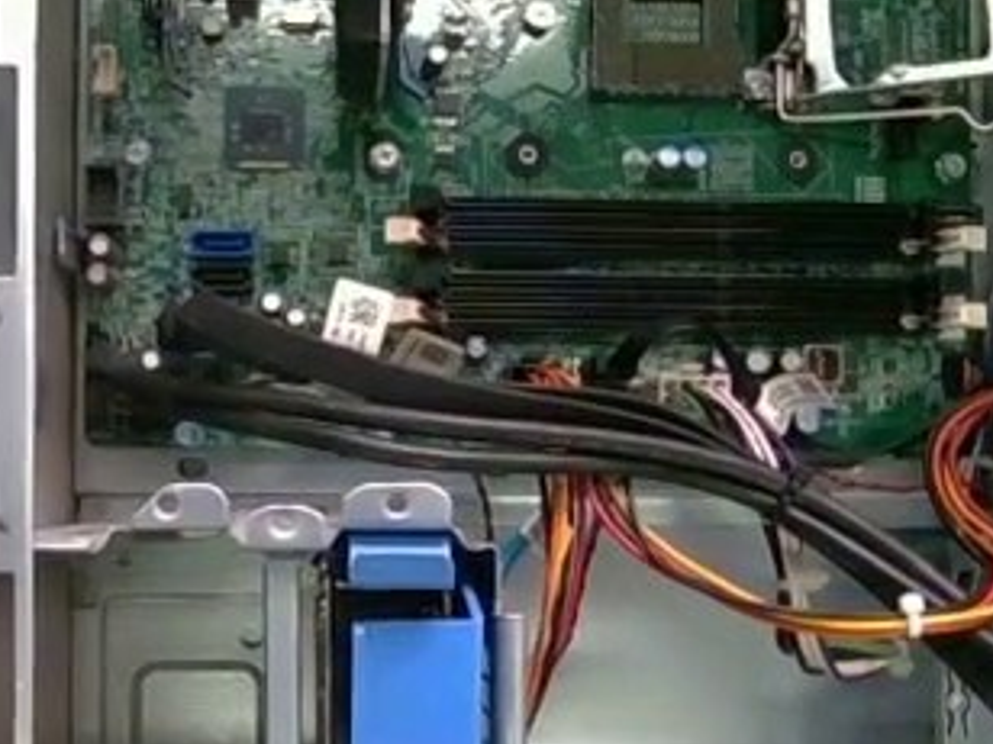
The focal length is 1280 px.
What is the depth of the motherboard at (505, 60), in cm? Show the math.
Physical size ~ 22.0 cm
Edges: (90, 51), (899, 69)
Size in pixels = sqrt((899 - 90)**2 + (69 - 51)**2) = 809 px
Distance = focal length * physical size / size in pixels = 1280 * 22.0 / 809 = 34.8 cm
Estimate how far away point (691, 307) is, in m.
0.341
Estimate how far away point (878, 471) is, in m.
0.350
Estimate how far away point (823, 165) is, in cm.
35.1
